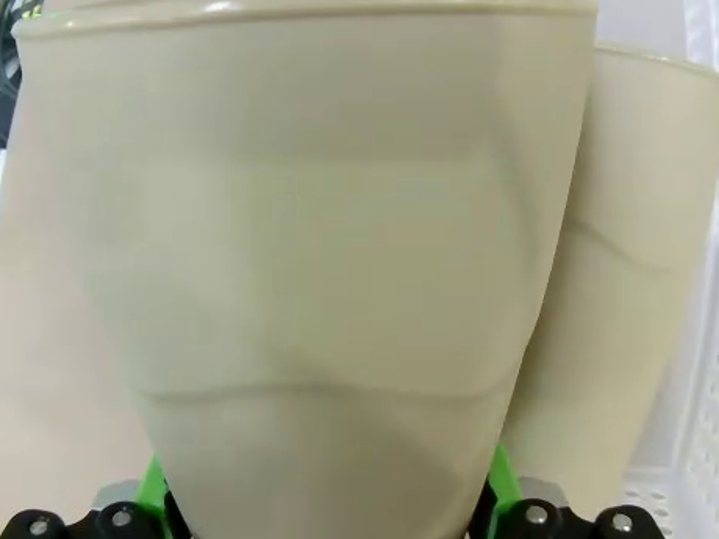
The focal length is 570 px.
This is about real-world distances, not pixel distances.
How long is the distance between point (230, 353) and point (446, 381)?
0.031m

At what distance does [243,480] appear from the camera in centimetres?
8.8

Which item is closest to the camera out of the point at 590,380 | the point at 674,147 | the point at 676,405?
the point at 674,147

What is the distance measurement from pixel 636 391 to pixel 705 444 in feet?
0.280

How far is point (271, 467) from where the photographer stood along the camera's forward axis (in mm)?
85

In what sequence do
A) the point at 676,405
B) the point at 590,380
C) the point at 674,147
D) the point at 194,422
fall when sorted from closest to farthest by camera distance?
the point at 194,422 → the point at 674,147 → the point at 590,380 → the point at 676,405

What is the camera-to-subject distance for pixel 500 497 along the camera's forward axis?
0.357 feet

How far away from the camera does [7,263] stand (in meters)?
0.332

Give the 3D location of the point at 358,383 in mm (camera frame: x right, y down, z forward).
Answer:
(0, 15, 76)

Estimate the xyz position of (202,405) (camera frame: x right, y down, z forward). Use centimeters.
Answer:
(-2.3, 2.0, 8.0)

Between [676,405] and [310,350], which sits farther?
[676,405]

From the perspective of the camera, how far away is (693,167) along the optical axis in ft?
0.386

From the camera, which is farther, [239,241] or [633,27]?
[633,27]

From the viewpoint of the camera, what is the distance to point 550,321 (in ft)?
0.443

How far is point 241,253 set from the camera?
6.4cm

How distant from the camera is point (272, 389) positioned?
7.6 cm

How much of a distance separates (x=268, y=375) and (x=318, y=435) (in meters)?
0.014

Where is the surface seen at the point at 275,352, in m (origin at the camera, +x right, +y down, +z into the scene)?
(-0.011, 0.011, 0.072)

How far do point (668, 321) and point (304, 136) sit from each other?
0.119 meters

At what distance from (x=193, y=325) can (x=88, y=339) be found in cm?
27.2

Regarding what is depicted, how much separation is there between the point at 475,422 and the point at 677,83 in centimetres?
9.1

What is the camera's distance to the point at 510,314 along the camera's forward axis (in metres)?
0.080
